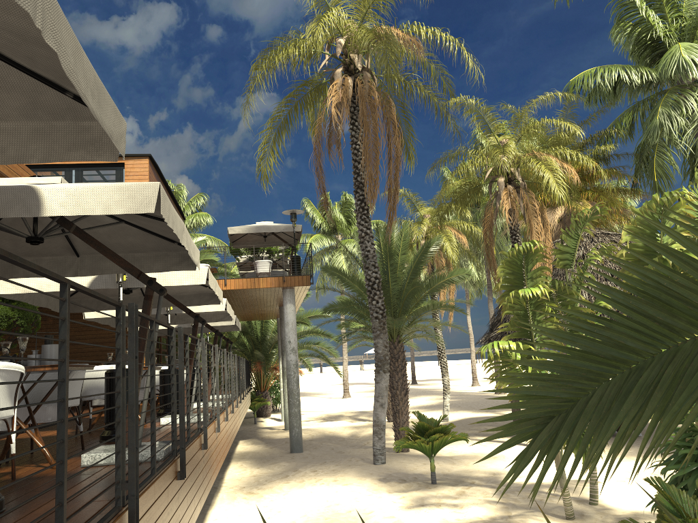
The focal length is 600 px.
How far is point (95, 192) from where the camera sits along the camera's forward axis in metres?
3.91

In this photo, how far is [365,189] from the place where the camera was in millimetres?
14400

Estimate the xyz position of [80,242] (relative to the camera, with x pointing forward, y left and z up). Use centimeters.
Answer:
(592, 263, 7)

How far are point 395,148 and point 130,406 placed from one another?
502 inches

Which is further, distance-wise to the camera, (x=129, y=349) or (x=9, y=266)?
(x=9, y=266)

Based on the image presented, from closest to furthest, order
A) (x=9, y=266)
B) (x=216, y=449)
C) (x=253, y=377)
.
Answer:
(x=9, y=266) < (x=216, y=449) < (x=253, y=377)

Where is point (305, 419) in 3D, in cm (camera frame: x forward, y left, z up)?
(2818, 205, -793)

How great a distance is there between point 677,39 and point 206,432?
932 inches

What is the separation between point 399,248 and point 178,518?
12.7 metres

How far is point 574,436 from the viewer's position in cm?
133

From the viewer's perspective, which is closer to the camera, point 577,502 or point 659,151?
point 577,502

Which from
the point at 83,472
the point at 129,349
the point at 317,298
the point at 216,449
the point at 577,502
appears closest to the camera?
the point at 129,349

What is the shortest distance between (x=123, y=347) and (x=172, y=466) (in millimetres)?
1671

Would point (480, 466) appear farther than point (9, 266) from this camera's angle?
Yes

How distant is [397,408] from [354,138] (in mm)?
7220

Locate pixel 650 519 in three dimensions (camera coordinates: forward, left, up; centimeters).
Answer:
(840, -419, -375)

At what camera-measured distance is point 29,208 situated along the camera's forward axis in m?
3.84

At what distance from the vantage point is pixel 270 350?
31.0 m

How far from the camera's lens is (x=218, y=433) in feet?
27.5

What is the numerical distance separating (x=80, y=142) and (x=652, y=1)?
25.4 meters

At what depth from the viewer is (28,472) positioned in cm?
434

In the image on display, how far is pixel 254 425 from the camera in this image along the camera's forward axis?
27438 millimetres

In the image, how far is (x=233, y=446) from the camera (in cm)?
1991
